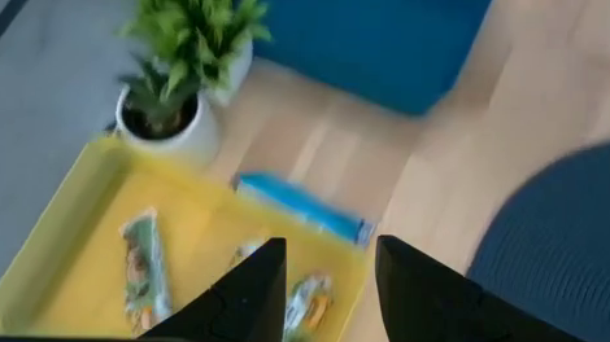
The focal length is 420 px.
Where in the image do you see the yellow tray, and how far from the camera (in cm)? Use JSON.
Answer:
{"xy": [69, 268], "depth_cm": 37.0}

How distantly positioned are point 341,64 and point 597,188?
0.251 metres

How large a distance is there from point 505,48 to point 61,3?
1404 millimetres

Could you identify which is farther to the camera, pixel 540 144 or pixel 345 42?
pixel 345 42

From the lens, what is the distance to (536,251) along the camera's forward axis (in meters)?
0.367

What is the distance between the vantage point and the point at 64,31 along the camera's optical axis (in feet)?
4.227

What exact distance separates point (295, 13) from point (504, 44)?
0.709 feet

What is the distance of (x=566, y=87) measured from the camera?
41.9 centimetres

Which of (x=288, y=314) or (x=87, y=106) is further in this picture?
(x=87, y=106)

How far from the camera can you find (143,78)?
33.9 cm

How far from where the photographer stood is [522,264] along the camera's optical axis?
36.4cm

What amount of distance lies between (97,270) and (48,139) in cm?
97.9

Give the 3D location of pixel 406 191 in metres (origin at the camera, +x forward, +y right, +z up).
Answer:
(0.391, 0.093, -0.019)

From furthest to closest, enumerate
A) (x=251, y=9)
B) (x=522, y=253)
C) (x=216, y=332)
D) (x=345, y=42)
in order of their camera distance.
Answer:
(x=345, y=42) > (x=522, y=253) > (x=251, y=9) > (x=216, y=332)

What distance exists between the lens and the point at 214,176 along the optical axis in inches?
15.85

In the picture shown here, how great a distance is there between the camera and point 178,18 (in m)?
0.299

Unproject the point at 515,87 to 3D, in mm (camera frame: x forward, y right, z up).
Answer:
(421, 204, 81)

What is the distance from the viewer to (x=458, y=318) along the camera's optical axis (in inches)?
2.58
